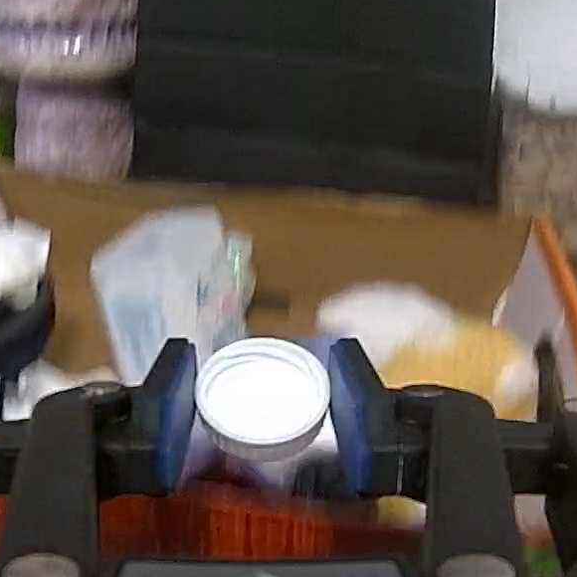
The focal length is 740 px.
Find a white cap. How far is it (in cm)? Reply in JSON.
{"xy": [263, 395], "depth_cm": 14.0}
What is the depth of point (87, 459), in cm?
7.9
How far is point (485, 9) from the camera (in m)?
0.444
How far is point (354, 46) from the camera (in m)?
0.488
